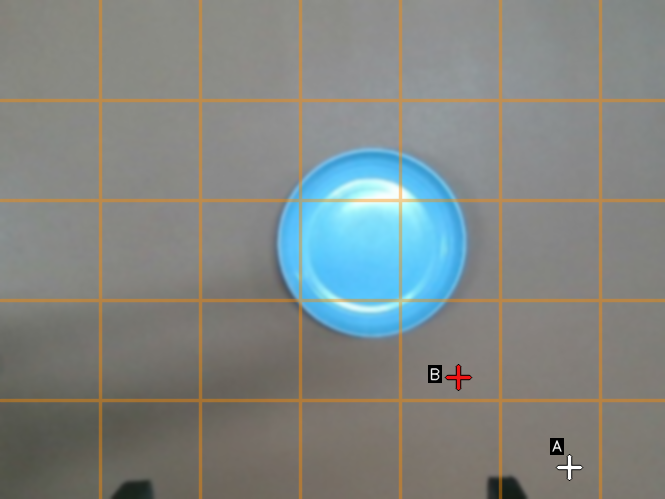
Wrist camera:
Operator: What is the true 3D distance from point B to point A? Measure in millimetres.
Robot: Around 176 millimetres
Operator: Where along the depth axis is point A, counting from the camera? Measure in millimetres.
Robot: Around 635 millimetres
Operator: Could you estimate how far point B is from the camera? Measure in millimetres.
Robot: Around 625 millimetres
